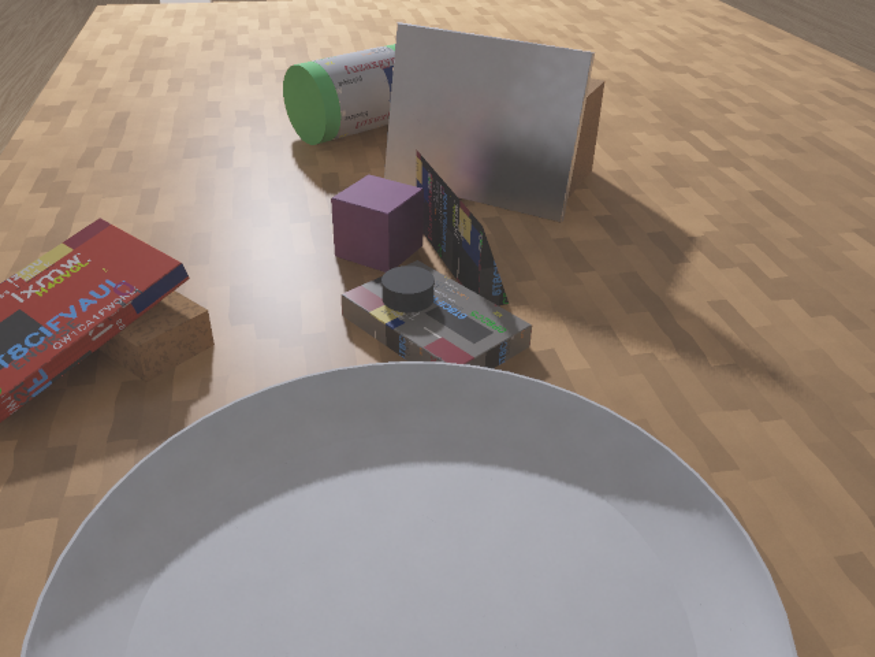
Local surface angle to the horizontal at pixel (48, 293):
14°
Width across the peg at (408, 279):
0.030 m
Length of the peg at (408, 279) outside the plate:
0.013 m
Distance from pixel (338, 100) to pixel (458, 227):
0.231 m
